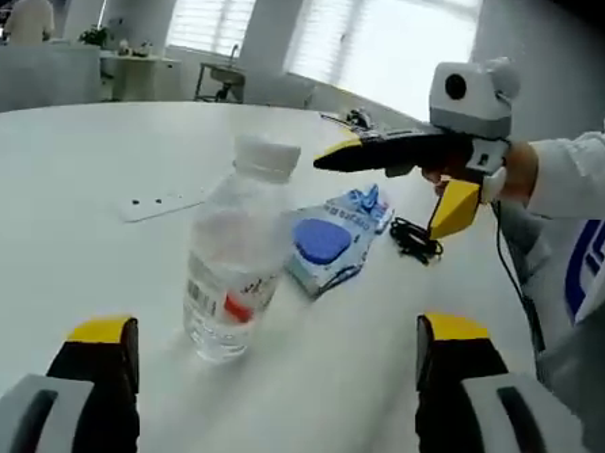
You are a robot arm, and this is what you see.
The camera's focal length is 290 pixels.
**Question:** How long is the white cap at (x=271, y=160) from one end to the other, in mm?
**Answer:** 31 mm.

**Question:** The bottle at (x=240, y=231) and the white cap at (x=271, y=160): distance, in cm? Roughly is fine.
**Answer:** 4 cm.

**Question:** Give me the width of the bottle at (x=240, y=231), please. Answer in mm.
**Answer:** 55 mm.

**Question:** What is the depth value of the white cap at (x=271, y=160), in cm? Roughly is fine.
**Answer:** 14 cm.

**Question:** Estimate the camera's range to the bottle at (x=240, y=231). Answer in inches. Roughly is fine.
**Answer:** 6 in.

